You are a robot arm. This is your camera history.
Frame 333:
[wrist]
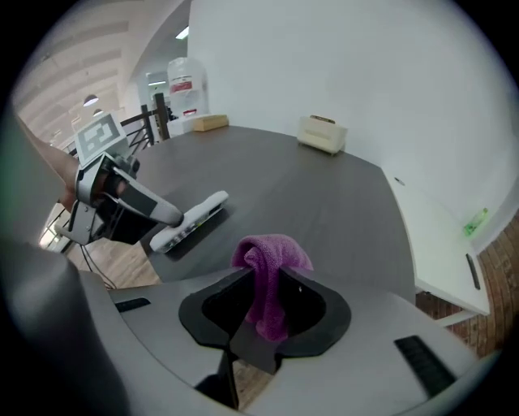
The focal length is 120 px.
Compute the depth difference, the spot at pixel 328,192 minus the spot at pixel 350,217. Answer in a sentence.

In this image, the spot at pixel 328,192 is behind the spot at pixel 350,217 by roughly 58 millimeters.

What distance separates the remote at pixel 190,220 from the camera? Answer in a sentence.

The distance from the camera to the remote at pixel 190,220 is 155 millimeters.

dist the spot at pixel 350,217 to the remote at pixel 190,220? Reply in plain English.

Straight-line distance, the spot at pixel 350,217 to the remote at pixel 190,220: 294 millimeters.

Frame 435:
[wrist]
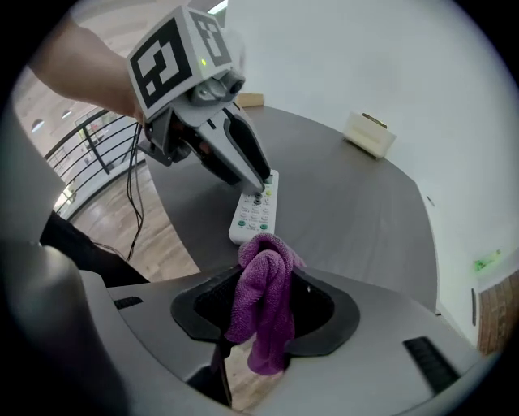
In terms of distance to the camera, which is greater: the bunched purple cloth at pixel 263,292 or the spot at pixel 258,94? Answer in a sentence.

Ranking the bunched purple cloth at pixel 263,292 and the spot at pixel 258,94 by depth, the farther comes out as the spot at pixel 258,94.

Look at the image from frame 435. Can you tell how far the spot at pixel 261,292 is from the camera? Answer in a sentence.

The z-distance from the camera to the spot at pixel 261,292 is 75 millimeters.

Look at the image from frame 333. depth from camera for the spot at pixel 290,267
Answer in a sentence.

The camera sees the spot at pixel 290,267 at a depth of 96 millimeters.

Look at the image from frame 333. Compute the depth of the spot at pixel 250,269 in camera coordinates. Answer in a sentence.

The camera's distance to the spot at pixel 250,269 comes out to 95 millimeters.

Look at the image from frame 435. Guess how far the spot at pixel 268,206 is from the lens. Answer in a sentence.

The camera is separated from the spot at pixel 268,206 by 152 millimeters.

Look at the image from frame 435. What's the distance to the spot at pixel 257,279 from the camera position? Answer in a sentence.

The camera sees the spot at pixel 257,279 at a depth of 75 millimeters.

